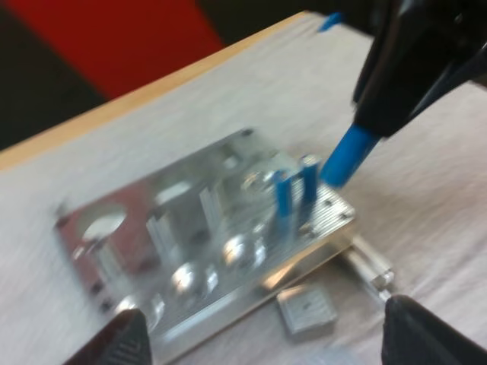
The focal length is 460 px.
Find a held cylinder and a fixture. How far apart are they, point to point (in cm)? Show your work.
Held cylinder: pixel (346, 156), depth ~ 25.2 cm
Fixture: pixel (198, 228), depth ~ 44.1 cm
Gap across the image ~ 11.7 cm
Depth gap = 44.1 - 25.2 = 18.9 cm
Total distance = sqrt(gap across the image**2 + depth gap**2) = sqrt(11.7**2 + 18.9**2) = 22.2 cm
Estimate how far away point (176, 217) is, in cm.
45.3
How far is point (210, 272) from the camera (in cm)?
40.6
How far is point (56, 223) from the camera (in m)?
0.463
